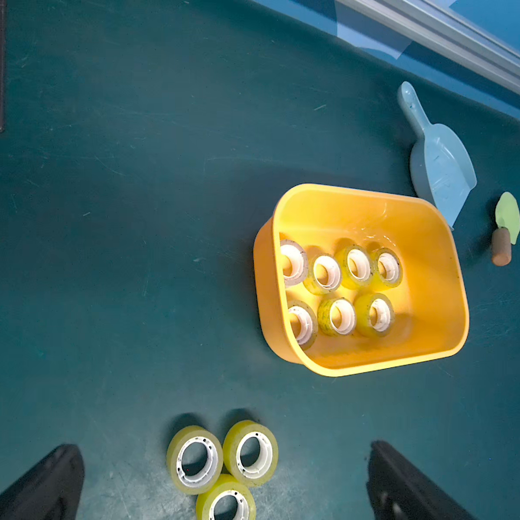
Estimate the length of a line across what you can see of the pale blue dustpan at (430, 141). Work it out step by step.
True size: about 19.5 cm
Opposite edges: (410, 84), (457, 215)
Size in the image = sqrt((457 - 410)^2 + (215 - 84)^2) = 139 px
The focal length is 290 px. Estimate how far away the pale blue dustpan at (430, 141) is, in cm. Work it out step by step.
Distance = focal length * true size / size in the image = 290 * 19.5 / 139 = 40.7 cm
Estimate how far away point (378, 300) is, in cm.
33.3
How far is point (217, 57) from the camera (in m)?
0.334
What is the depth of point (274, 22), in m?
0.378
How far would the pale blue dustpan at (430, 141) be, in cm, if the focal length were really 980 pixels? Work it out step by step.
Distance = focal length * true size / size in the image = 980 * 19.5 / 139 = 137.5 cm
